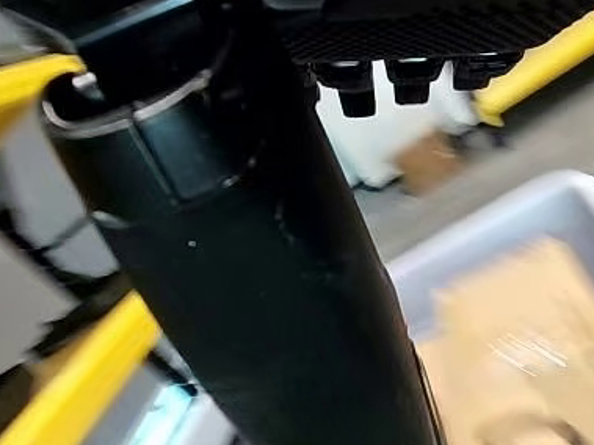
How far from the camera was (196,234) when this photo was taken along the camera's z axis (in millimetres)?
59

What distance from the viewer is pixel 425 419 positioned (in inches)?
3.36

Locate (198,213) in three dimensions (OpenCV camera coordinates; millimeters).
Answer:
(-11, -1, 57)

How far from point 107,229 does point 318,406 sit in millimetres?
40

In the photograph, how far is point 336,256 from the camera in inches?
2.53

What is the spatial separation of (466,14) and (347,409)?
6.0cm

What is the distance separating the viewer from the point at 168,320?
0.217ft

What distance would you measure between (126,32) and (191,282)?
0.097 feet

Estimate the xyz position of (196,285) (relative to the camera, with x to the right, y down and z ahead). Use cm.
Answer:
(-1.3, 0.8, 6.2)

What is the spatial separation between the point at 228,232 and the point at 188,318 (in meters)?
0.015

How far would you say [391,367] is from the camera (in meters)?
0.074

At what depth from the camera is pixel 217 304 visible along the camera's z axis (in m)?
0.064

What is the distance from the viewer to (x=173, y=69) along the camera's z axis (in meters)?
0.054

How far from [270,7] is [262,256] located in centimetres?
3.0

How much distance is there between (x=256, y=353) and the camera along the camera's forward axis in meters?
0.067

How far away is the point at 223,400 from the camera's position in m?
0.073

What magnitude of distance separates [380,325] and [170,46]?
47mm

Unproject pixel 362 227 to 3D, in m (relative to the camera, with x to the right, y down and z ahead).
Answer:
(0.010, 0.001, 0.070)
